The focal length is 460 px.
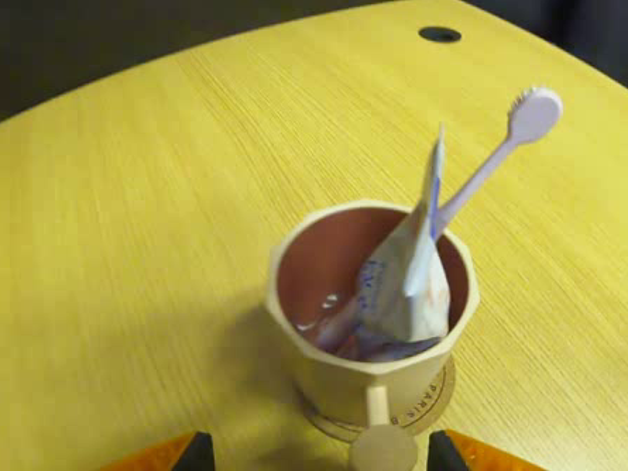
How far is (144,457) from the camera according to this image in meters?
0.118

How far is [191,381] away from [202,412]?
0.022m

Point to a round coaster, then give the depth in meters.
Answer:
(442, 401), 0.221 meters

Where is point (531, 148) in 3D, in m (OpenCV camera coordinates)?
(0.184, -0.085, 0.348)

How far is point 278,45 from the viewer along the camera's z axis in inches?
18.73

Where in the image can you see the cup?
(371, 336)

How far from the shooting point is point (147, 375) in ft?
0.786

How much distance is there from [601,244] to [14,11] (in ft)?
1.780

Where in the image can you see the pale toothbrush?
[496,153]

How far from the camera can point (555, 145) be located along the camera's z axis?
0.349 m

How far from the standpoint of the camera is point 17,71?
1.192 feet

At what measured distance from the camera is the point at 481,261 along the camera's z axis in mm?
279

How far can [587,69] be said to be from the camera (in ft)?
1.447

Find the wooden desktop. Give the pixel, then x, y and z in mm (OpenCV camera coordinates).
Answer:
(16,291), at (-221, 45, 281)

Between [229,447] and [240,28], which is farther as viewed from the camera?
[240,28]

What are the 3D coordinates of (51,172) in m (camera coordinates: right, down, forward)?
(-0.240, -0.067, 0.362)

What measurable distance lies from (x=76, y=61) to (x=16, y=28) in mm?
85

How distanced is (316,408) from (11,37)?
0.446 meters

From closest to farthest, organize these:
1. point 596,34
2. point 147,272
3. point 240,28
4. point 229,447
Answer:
point 229,447, point 147,272, point 240,28, point 596,34

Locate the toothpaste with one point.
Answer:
(407, 279)

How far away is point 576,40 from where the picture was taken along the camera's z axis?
2.028 feet

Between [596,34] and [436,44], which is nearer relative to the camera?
[436,44]
